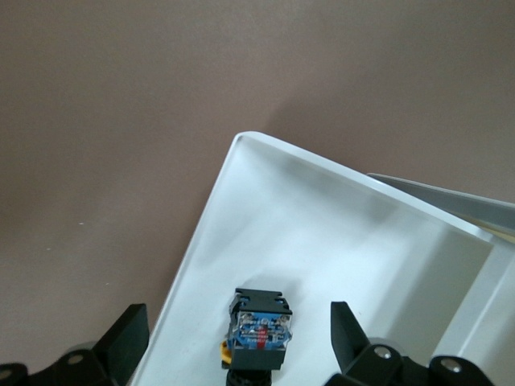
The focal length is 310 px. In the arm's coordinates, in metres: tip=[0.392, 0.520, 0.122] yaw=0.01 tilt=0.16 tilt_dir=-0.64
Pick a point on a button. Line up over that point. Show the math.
Button: at (259, 325)
Going straight down, the gripper lands at: (234, 273)
Gap right in the picture ≈ 0.012 m
Gap up in the picture ≈ -0.021 m
Picture right, in the arm's axes = (cos(yaw), sin(yaw)) = (cos(0.01), sin(0.01)) = (1.000, 0.010)
Picture up, in the arm's axes = (-sin(yaw), cos(yaw)) = (-0.010, 1.000)
Move = gap right × picture right + gap up × picture up = 0.012 × (1.000, 0.010) + (-0.021) × (-0.010, 1.000) = (0.012, -0.021) m
New position = tip + move = (0.392, 0.520) + (0.012, -0.021) = (0.404, 0.499) m
Distance to move = √(0.012² + (-0.021)²) = 0.024 m
Lined up before moving (within 0.02 m)? 0.024 ≥ 0.02, so no
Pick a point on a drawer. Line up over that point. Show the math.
Drawer: at (322, 233)
Going straight down, the gripper lands at: (234, 273)
Gap right in the picture ≈ 0.058 m
Gap up in the picture ≈ 0.023 m
Picture right, in the arm's axes = (cos(yaw), sin(yaw)) = (cos(0.01), sin(0.01)) = (1.000, 0.010)
Picture up, in the arm's axes = (-sin(yaw), cos(yaw)) = (-0.010, 1.000)
Move = gap right × picture right + gap up × picture up = 0.058 × (1.000, 0.010) + 0.023 × (-0.010, 1.000) = (0.058, 0.024) m
New position = tip + move = (0.392, 0.520) + (0.058, 0.024) = (0.450, 0.544) m
Distance to move = √(0.058² + 0.024²) = 0.063 m
Lined up before moving (within 0.02 m)? 0.063 ≥ 0.02, so no
